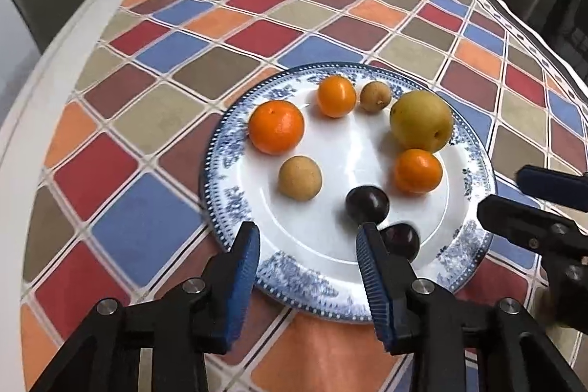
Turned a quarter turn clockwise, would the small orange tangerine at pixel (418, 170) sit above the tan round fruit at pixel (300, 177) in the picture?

no

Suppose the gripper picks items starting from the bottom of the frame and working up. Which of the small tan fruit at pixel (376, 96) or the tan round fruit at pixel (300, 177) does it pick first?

the tan round fruit

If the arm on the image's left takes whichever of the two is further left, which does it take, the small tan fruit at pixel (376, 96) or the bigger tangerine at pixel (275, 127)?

the bigger tangerine

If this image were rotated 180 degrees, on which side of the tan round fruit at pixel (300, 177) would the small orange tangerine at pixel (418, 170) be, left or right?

left

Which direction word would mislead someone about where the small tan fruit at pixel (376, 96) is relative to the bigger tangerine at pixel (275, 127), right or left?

left

